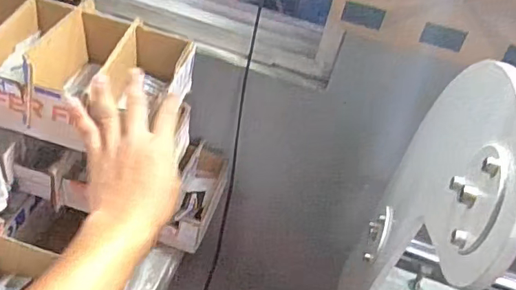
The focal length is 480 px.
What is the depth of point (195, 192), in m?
0.739
